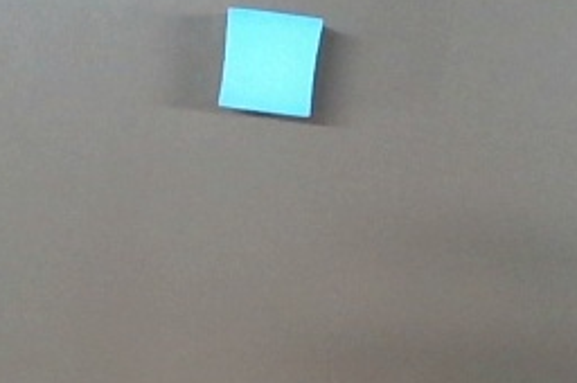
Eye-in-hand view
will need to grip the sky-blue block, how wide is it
Something like 5.7 cm.
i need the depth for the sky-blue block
Approximately 55.3 cm.
